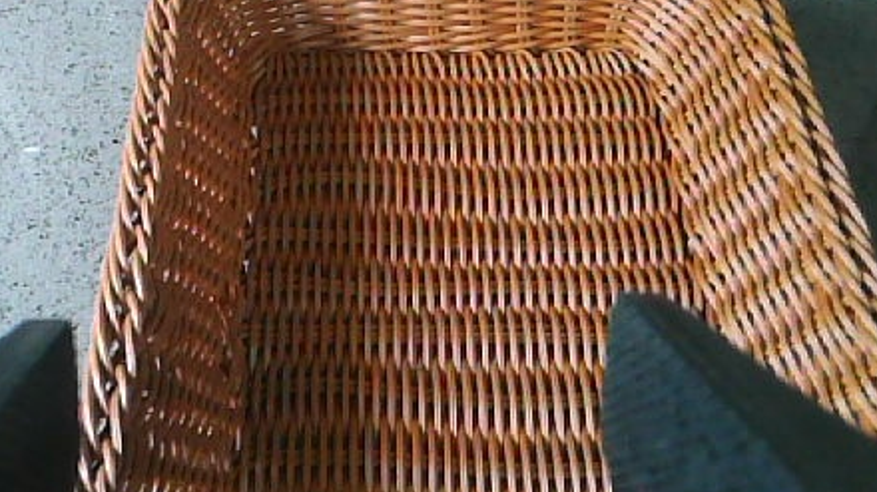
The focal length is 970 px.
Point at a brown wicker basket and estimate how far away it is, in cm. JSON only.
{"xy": [429, 128], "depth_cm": 41.3}
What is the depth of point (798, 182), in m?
0.334
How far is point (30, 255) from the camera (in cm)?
38.7
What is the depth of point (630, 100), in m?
0.418
